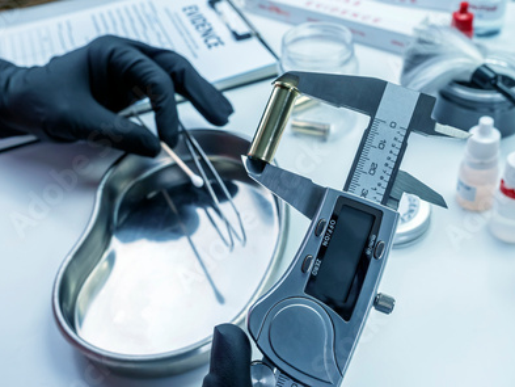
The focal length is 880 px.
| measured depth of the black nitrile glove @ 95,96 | 67.2 cm |
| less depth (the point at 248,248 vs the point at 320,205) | the point at 320,205 |
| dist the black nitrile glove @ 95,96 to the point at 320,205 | 27.1 cm |
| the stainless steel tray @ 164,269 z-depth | 59.0 cm |
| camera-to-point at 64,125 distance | 64.1 cm |
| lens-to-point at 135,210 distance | 63.7 cm |
